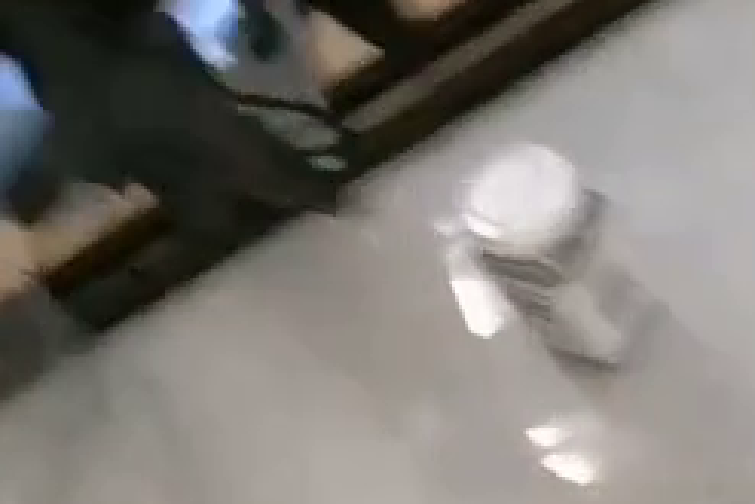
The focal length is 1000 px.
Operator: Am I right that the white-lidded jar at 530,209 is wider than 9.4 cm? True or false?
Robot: false
